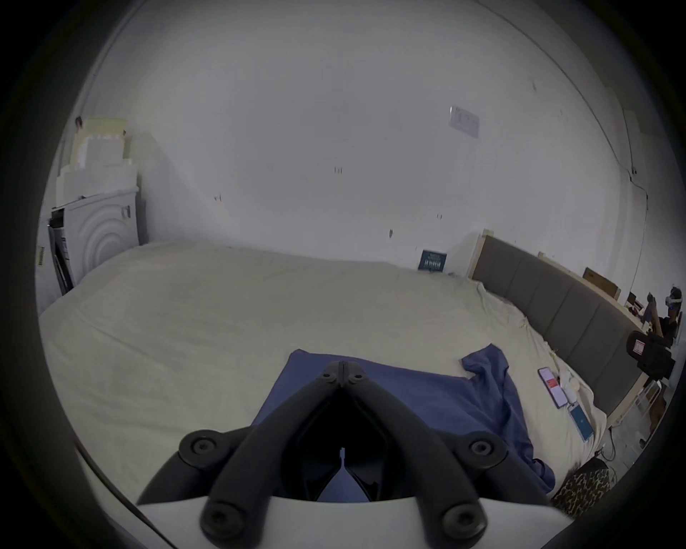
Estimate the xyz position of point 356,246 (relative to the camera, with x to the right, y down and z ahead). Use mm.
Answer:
(70, -157, 1094)

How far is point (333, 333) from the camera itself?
1.659 ft

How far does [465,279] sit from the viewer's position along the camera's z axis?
1063 millimetres

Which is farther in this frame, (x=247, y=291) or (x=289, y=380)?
(x=247, y=291)

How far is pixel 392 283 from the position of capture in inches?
33.89

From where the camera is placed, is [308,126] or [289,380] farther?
[308,126]

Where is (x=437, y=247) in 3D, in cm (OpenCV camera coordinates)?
(56.3, -16.8, 112.5)

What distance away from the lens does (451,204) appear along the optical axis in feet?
3.359

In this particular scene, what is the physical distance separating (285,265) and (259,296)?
0.986 feet

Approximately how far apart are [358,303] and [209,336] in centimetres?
45.3

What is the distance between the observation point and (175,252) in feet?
2.481

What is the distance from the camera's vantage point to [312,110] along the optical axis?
0.789m

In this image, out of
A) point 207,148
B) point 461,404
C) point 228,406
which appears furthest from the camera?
point 207,148

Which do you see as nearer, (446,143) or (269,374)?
(269,374)

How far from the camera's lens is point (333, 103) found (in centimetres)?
78.0

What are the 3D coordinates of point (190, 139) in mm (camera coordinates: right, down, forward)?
(-872, -775, 761)

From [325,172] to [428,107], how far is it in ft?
2.294

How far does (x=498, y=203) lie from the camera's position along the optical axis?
1.022 metres

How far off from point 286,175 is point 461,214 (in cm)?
101.7

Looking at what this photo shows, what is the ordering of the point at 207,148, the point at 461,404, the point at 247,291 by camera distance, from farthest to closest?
the point at 207,148, the point at 247,291, the point at 461,404

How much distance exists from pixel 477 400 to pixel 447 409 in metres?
0.090

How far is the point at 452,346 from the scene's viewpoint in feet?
1.690

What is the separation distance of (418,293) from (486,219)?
31.07 inches
